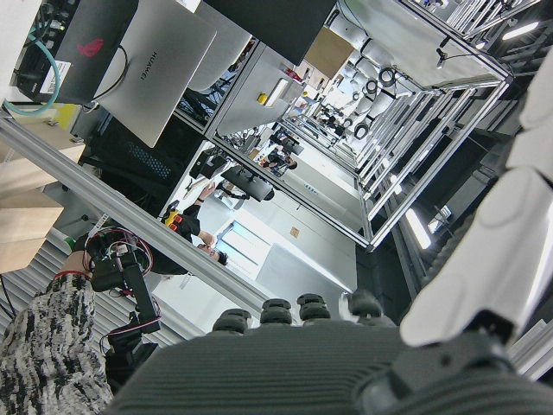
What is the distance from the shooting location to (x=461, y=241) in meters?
0.151

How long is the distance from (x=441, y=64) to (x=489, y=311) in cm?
229.9

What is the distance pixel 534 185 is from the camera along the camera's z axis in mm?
134

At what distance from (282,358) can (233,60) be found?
4.544ft

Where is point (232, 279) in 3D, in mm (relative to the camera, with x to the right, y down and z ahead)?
(-76, 115, 662)

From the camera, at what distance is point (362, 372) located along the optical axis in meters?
0.139

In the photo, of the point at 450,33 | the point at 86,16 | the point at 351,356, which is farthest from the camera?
the point at 450,33

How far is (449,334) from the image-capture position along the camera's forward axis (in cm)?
13.7

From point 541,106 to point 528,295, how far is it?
7.0cm

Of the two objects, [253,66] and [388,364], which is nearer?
[388,364]

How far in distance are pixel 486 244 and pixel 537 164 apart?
0.105 feet

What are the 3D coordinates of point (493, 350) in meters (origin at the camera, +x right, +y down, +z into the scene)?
(0.067, 0.044, 0.124)

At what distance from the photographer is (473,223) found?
0.148 metres

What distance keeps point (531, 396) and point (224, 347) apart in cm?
10.2

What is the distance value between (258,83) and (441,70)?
134.9 cm

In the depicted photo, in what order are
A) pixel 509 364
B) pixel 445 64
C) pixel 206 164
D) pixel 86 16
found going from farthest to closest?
pixel 445 64
pixel 206 164
pixel 86 16
pixel 509 364

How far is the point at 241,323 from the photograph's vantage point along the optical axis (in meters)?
0.221

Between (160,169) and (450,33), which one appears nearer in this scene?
(450,33)

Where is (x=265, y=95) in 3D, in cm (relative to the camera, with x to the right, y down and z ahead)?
(-9.0, -82.8, 289.5)

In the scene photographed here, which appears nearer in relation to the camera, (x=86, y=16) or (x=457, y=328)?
(x=457, y=328)

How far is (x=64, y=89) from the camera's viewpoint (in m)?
0.815

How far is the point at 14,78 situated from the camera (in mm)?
714

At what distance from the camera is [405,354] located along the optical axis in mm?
138
